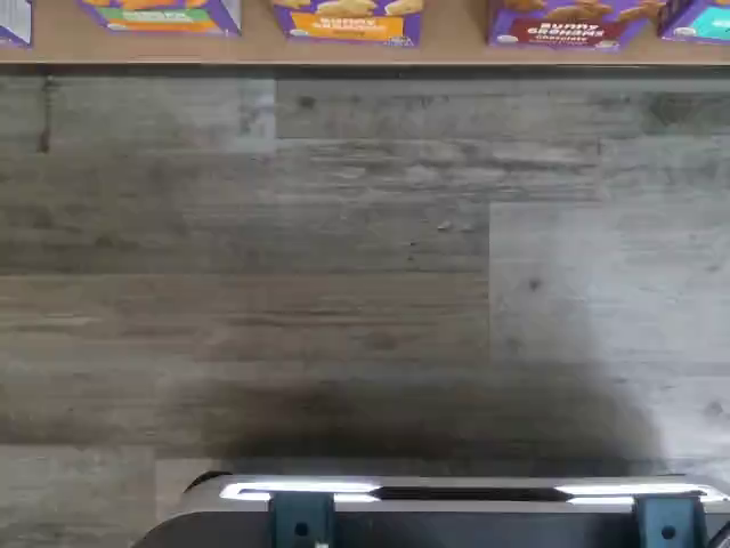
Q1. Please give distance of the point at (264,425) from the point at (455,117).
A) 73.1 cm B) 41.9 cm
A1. B

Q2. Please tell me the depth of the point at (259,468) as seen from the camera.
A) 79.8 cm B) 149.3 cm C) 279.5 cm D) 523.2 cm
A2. A

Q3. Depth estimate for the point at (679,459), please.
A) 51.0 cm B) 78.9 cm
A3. B

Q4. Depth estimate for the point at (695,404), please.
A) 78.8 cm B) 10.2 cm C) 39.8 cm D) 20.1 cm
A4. A

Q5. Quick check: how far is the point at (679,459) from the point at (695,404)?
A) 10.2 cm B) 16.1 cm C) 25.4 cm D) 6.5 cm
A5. D

